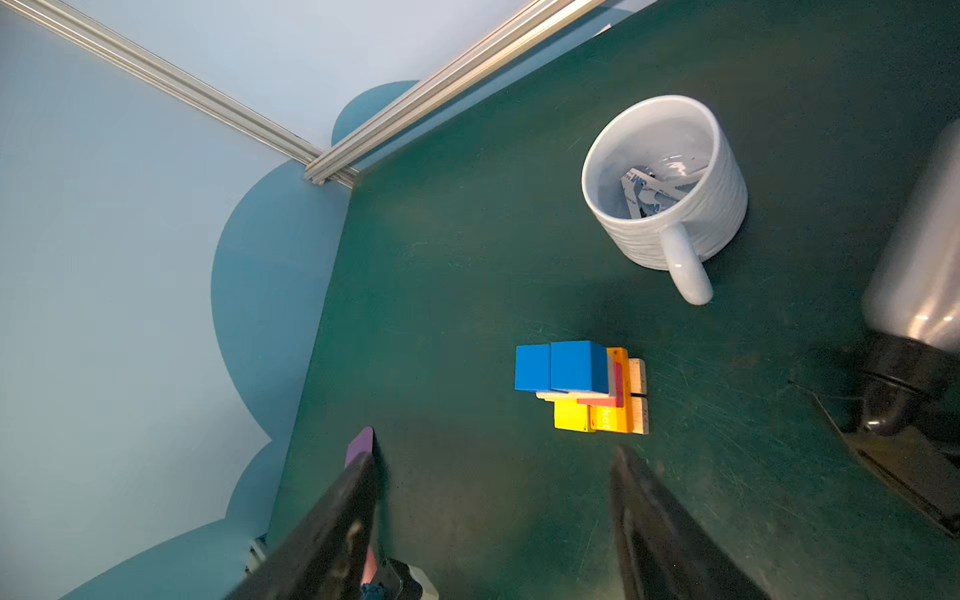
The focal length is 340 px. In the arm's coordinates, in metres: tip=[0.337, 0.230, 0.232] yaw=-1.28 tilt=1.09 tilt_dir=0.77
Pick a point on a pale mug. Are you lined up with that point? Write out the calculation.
Pale mug: pixel (668, 136)
Where the gripper would land, going straight down: (677, 451)
Offset right in the image ~ 0.052 m (measured in the arm's xy plane; from this camera angle, the point appears left of the landing spot)
Offset up in the image ~ 0.207 m
Image right, in the arm's axes = (cos(yaw), sin(yaw)) = (cos(-1.28), sin(-1.28)) = (0.287, -0.958)
Image up, in the arm's axes = (-sin(yaw), cos(yaw)) = (0.958, 0.287)
Move = offset right * image right + offset up * image up = 0.052 * (0.287, -0.958) + 0.207 * (0.958, 0.287) = (0.213, 0.010) m
Goal = tip + move = (0.337, 0.230) + (0.213, 0.010) = (0.550, 0.240) m
Distance to move = sqrt(0.213**2 + 0.010**2) = 0.213 m
Lined up (within 0.02 m)? 0.213 >= 0.02, so no
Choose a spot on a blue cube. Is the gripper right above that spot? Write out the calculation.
Blue cube: pixel (578, 359)
Where the gripper would land, going straight down: (677, 451)
Offset right in the image ~ -0.027 m
Offset up in the image ~ 0.053 m
Image right, in the arm's axes = (cos(yaw), sin(yaw)) = (cos(-1.28), sin(-1.28)) = (0.287, -0.958)
Image up, in the arm's axes = (-sin(yaw), cos(yaw)) = (0.958, 0.287)
Move = offset right * image right + offset up * image up = -0.027 * (0.287, -0.958) + 0.053 * (0.958, 0.287) = (0.043, 0.041) m
Goal = tip + move = (0.337, 0.230) + (0.043, 0.041) = (0.380, 0.271) m
Distance to move = sqrt(0.043**2 + 0.041**2) = 0.059 m
Lined up (within 0.02 m)? 0.059 >= 0.02, so no
